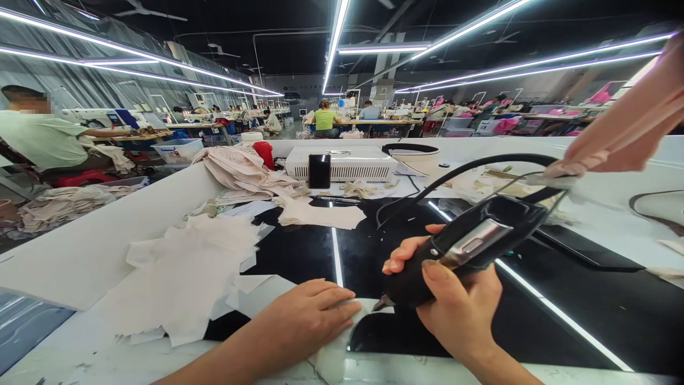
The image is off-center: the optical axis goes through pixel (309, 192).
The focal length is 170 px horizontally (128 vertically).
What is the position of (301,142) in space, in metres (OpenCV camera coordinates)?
(-0.036, -0.316, 0.792)

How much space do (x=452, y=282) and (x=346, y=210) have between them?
33.0 centimetres

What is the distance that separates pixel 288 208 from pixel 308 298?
0.266m

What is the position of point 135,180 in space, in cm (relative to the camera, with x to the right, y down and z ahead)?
(-170.6, -15.5, 162.2)

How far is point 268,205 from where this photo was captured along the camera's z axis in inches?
18.70

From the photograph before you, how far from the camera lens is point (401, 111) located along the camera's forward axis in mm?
2904

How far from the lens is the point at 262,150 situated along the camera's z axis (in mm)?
648

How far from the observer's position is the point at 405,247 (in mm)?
167

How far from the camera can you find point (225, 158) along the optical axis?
0.511 metres

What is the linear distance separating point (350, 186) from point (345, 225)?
22.6cm

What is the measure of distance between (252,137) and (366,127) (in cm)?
313.9

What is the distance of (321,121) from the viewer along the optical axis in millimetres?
2649

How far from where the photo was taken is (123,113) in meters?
1.825

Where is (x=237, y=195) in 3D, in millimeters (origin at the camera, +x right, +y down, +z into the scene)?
(-238, 13, 549)

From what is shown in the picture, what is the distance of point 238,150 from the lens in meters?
0.565

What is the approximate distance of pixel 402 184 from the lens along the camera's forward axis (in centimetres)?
60.1
